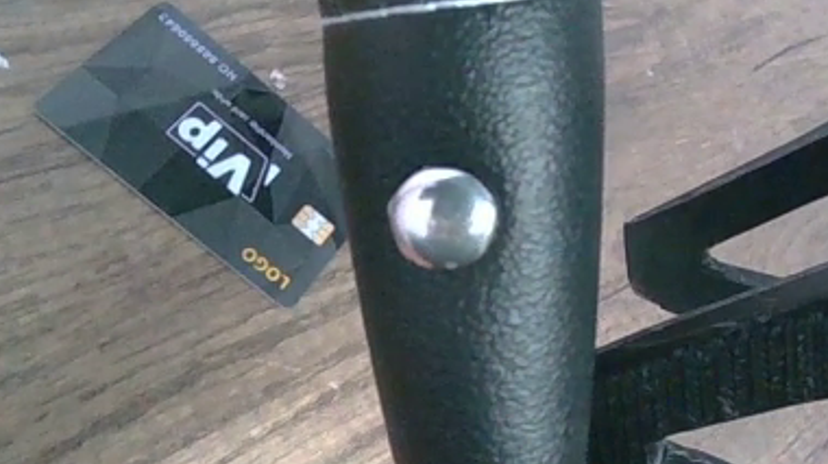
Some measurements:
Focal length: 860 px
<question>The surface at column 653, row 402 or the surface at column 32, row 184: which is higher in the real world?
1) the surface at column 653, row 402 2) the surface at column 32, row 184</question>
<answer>1</answer>
